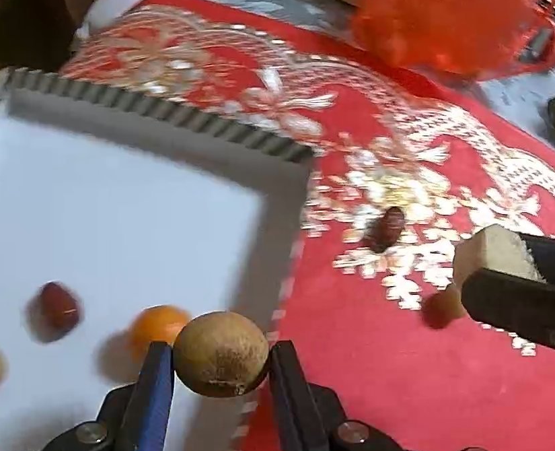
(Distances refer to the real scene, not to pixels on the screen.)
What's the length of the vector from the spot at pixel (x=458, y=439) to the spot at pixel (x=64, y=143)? Best guess: 12 inches.
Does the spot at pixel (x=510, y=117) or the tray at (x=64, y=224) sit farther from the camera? My answer is the spot at pixel (x=510, y=117).
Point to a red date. (x=55, y=309)
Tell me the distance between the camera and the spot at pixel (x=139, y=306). The camera is 8 inches from the spot at pixel (x=139, y=306).
